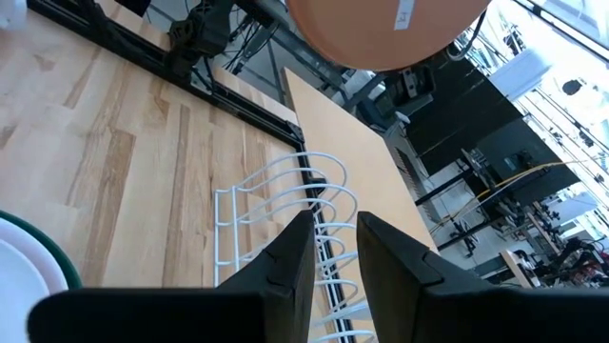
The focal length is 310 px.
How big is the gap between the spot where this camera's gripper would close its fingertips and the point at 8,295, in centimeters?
31.9

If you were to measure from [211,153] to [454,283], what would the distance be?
1.961ft

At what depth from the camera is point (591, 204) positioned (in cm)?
355.0

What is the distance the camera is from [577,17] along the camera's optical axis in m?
3.602

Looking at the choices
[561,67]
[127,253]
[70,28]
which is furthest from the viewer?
[561,67]

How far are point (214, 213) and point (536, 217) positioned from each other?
14.539 ft

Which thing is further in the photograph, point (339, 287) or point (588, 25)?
point (588, 25)

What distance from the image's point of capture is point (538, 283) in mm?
2148

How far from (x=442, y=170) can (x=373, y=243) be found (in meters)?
5.442

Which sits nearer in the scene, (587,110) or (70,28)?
(70,28)

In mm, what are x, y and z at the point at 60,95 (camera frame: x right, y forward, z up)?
(-366, 449, 112)

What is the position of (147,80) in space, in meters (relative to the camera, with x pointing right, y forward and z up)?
(-0.318, 0.603, 0.180)

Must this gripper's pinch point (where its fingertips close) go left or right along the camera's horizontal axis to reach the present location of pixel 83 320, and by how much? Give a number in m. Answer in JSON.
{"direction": "left", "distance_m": 0.037}

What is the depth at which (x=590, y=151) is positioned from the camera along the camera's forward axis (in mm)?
3800

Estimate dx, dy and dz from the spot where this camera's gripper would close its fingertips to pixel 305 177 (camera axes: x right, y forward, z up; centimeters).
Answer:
(-1.8, 70.3, 0.3)

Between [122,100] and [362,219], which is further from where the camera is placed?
[122,100]

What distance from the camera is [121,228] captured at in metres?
0.401

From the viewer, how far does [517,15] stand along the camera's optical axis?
176.26 inches

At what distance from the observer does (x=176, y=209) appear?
0.478 metres

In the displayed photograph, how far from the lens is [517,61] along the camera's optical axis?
14.365ft

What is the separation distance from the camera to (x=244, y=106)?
0.781m

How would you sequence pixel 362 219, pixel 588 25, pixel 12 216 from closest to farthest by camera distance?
pixel 362 219 < pixel 12 216 < pixel 588 25

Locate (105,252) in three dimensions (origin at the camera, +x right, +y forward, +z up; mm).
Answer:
(-247, 370, -98)

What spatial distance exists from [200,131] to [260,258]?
0.604 meters

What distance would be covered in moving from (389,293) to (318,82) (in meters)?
3.485

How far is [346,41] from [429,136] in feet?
17.710

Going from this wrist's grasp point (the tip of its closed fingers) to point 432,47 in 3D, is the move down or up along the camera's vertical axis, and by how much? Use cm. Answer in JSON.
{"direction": "up", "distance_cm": 12.0}
